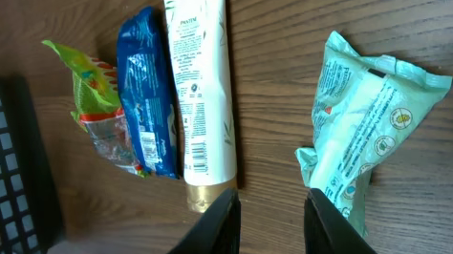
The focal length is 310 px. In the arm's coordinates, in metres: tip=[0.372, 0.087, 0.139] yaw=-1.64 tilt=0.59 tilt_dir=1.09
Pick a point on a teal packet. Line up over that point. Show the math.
Teal packet: pixel (378, 93)
Going straight down, the gripper lands at: (365, 119)
Gap right in the picture ~ 0.005 m
Gap up in the picture ~ 0.016 m
Picture right, in the arm's axes = (cos(yaw), sin(yaw)) = (cos(-1.64), sin(-1.64)) = (-0.069, -0.998)
Picture up, in the arm's axes = (-sin(yaw), cos(yaw)) = (0.998, -0.069)
Move = gap right * picture right + gap up * picture up = 0.005 * (-0.069, -0.998) + 0.016 * (0.998, -0.069) = (0.016, -0.006) m
Goal = tip + move = (0.372, 0.087) + (0.016, -0.006) = (0.388, 0.081) m
Length of the move = sqrt(0.016**2 + (-0.006)**2) = 0.017 m
Lined up before moving (within 0.02 m)? 0.017 < 0.02, so yes
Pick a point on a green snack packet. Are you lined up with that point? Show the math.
Green snack packet: pixel (97, 115)
Going straight down, the gripper lands at: (365, 119)
Gap right in the picture ~ -0.283 m
Gap up in the picture ~ -0.040 m
Picture right, in the arm's axes = (cos(yaw), sin(yaw)) = (cos(-1.64), sin(-1.64)) = (-0.069, -0.998)
Picture up, in the arm's axes = (-sin(yaw), cos(yaw)) = (0.998, -0.069)
Move = gap right * picture right + gap up * picture up = -0.283 * (-0.069, -0.998) + (-0.040) * (0.998, -0.069) = (-0.020, 0.285) m
Goal = tip + move = (0.372, 0.087) + (-0.020, 0.285) = (0.352, 0.372) m
Length of the move = sqrt((-0.020)**2 + 0.285**2) = 0.286 m
Lined up (within 0.02 m)? 0.286 >= 0.02, so no
